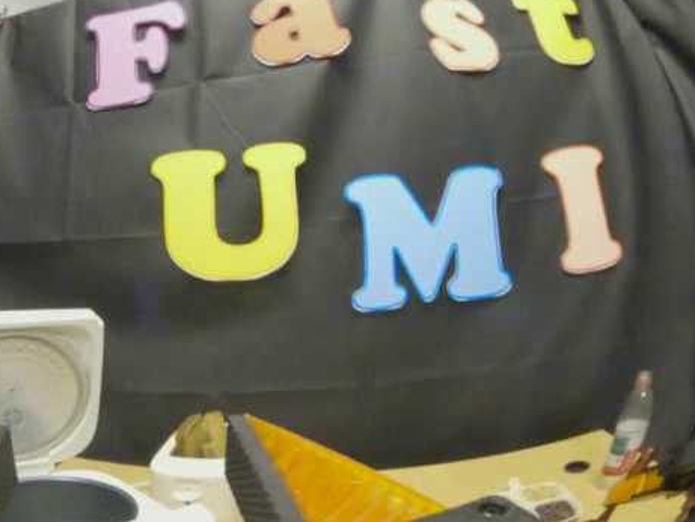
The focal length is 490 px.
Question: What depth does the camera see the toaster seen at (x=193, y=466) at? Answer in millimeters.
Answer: Somewhere near 640 millimeters.

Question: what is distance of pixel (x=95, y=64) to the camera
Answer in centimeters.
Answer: Pixel (x=95, y=64) sits about 110.5 centimeters away.

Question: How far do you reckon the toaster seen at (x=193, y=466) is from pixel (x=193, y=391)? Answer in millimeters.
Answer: approx 429 millimeters

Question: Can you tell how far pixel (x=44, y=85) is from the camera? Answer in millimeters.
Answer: It's 1090 millimeters away.

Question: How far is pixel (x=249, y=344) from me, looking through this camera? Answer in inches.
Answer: 41.9 inches or so.

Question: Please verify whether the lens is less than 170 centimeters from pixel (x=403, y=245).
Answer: Yep.

